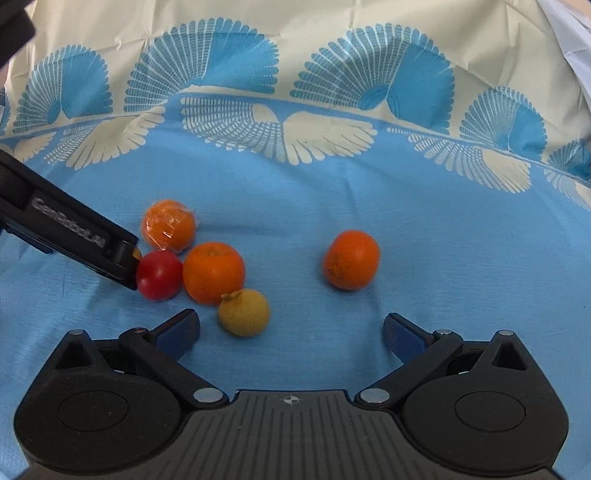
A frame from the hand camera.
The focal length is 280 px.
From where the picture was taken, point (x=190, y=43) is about 333 millimeters away.
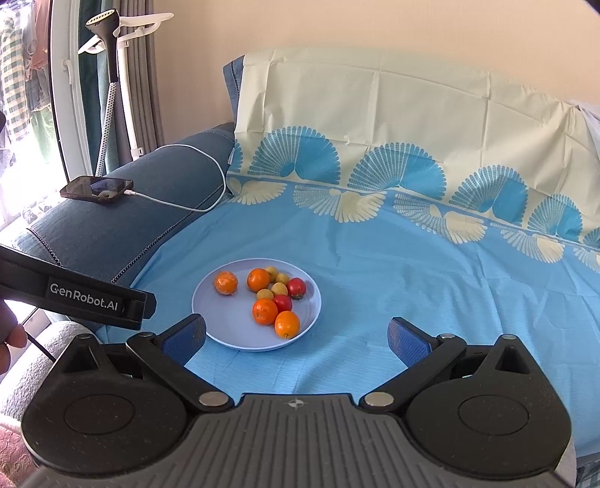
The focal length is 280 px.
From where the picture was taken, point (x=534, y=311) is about 389 millimeters away.
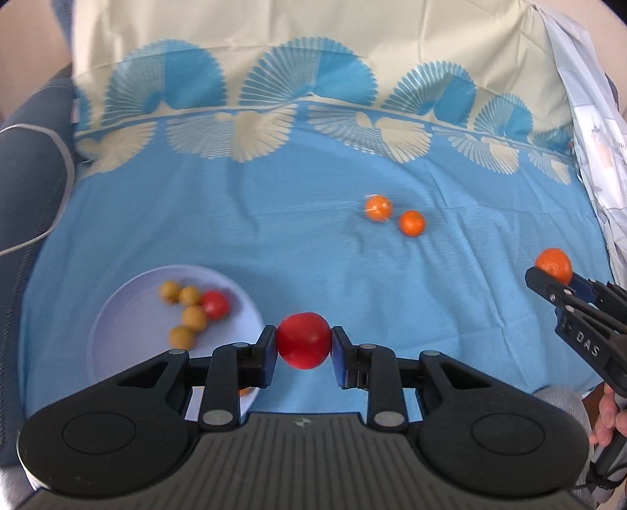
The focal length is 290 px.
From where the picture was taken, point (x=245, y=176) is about 424 millimeters away.
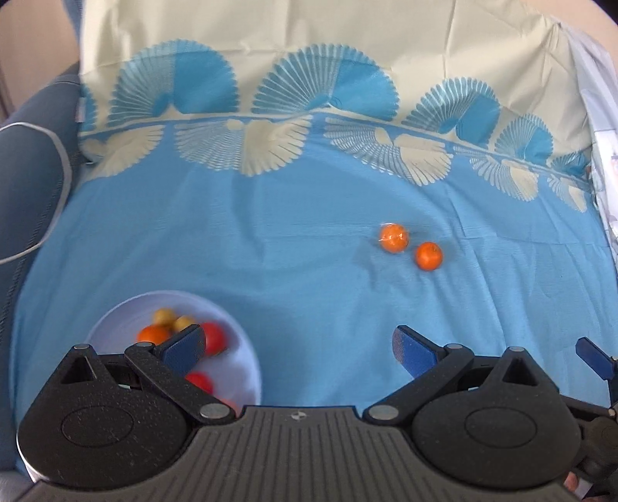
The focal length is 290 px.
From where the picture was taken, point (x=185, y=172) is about 406 millimeters away.
